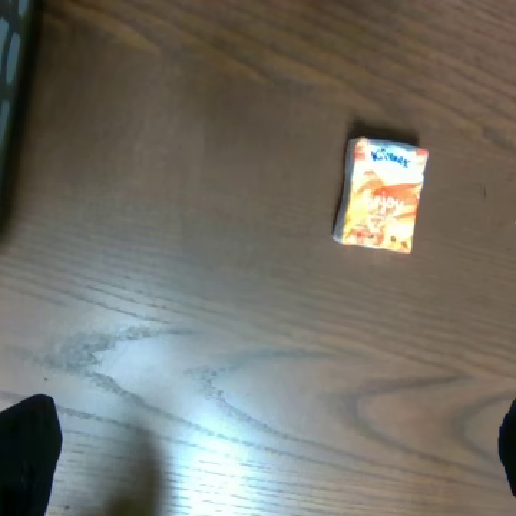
Operator: will need to grip the packet at column 386, row 164, how wide is it
Reply in plain English.
Robot: The estimated width of the packet at column 386, row 164 is 52 millimetres.
Operator: Depth to the packet at column 386, row 164, please. Reply in plain English.
Robot: From the viewpoint of this photo, the packet at column 386, row 164 is 309 millimetres away.
